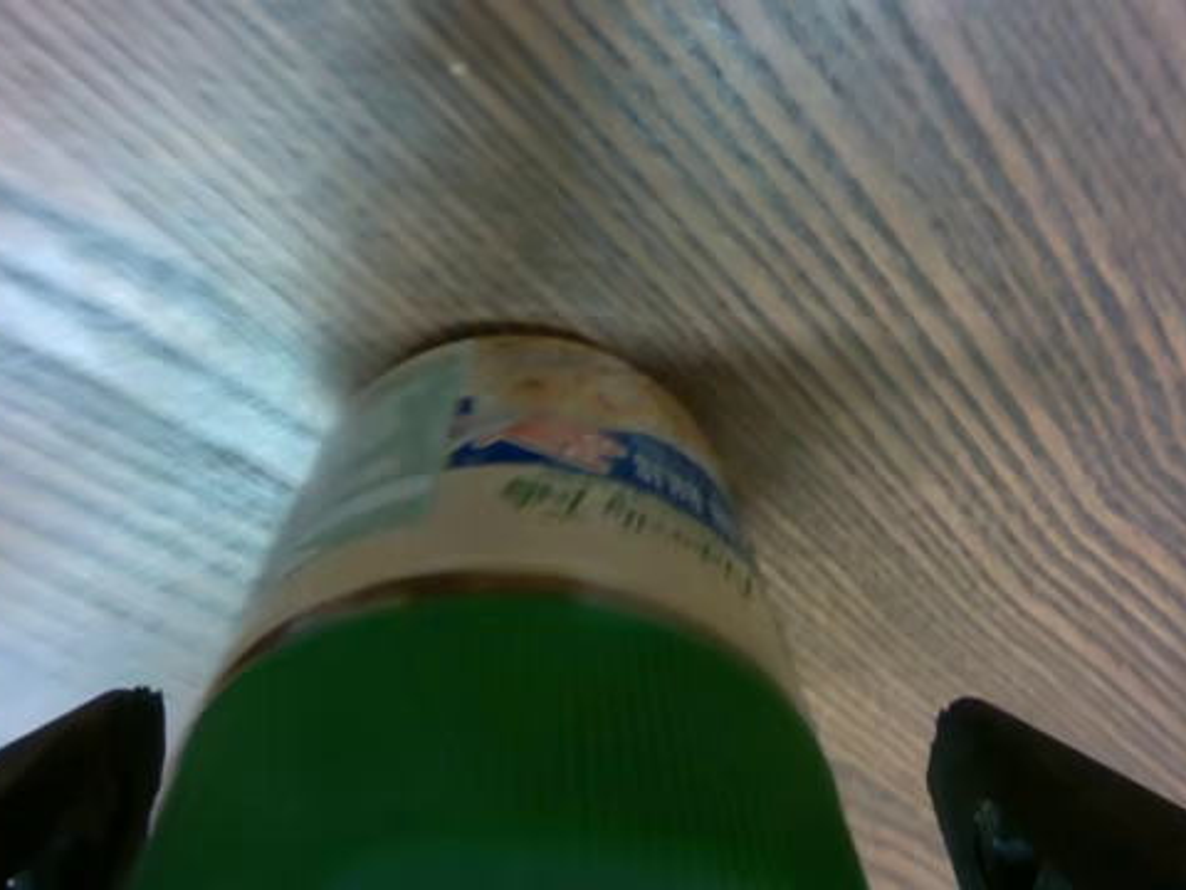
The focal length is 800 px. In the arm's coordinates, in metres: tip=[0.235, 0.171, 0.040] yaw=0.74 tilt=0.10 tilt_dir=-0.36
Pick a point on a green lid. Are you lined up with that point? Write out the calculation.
Green lid: at (517, 740)
Spot straight below the gripper: (539, 506)
Gap right in the picture ~ -0.003 m
Gap up in the picture ~ 0.025 m, ignoring height (the point only appears below the landing spot because of the viewpoint)
Picture right, in the arm's axes = (cos(yaw), sin(yaw)) = (cos(0.74), sin(0.74)) = (0.738, 0.674)
Picture up, in the arm's axes = (-sin(yaw), cos(yaw)) = (-0.674, 0.738)
Move = gap right * picture right + gap up * picture up = -0.003 * (0.738, 0.674) + 0.025 * (-0.674, 0.738) = (-0.019, 0.016) m
New position = tip + move = (0.235, 0.171) + (-0.019, 0.016) = (0.216, 0.187) m
Distance to move = sqrt((-0.019)**2 + 0.016**2) = 0.025 m
Lined up (within 0.02 m)? 0.025 >= 0.02, so no
